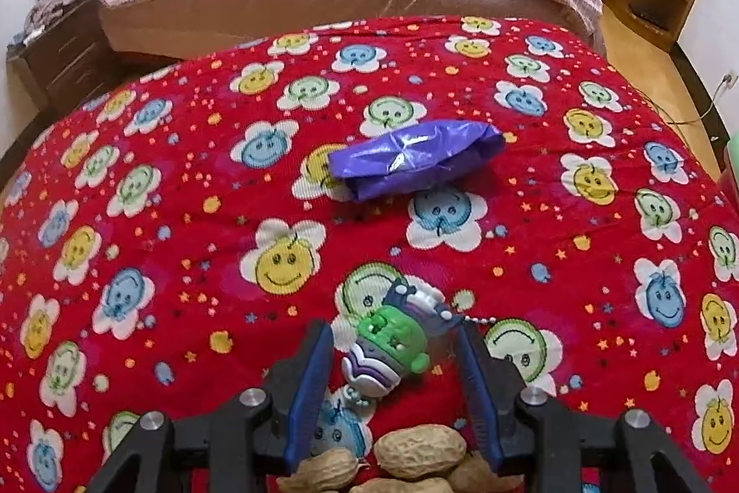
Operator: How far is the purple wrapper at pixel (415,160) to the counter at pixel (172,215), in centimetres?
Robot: Close to 12.4 centimetres.
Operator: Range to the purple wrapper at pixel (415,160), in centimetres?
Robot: Its depth is about 15.0 centimetres.
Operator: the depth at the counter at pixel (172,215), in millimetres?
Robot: 155 millimetres, roughly.
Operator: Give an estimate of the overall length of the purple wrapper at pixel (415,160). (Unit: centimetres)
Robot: Maybe 7.7 centimetres.
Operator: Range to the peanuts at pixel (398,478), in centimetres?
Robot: Depth: 9.5 centimetres.
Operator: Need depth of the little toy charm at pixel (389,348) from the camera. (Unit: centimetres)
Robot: It's 10.9 centimetres away.
